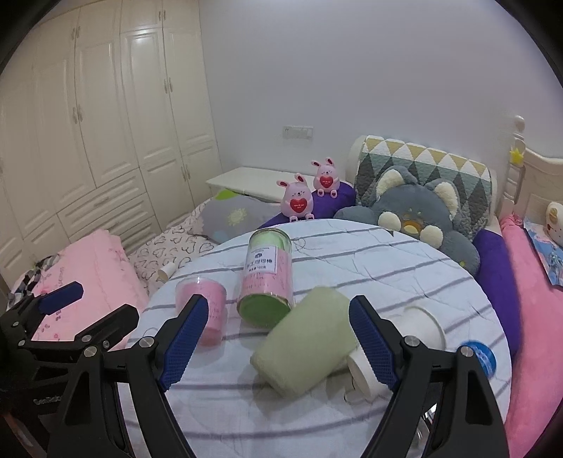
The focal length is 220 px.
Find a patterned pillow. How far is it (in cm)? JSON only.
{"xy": [429, 164], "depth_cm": 73.3}
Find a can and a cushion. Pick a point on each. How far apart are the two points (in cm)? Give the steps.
Can: pixel (266, 291), depth ≈ 23.0 cm
Cushion: pixel (229, 215), depth ≈ 116.0 cm
Gap across the image ≈ 31.6 cm
Depth gap = 116.0 − 23.0 = 93.0 cm
Distance = √(gap across the image² + depth gap²) = √(31.6² + 93.0²) = 98.2 cm
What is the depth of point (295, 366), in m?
0.16
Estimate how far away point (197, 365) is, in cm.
21.6
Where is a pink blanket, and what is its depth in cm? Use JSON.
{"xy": [94, 261], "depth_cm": 73.4}
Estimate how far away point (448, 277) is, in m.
0.27
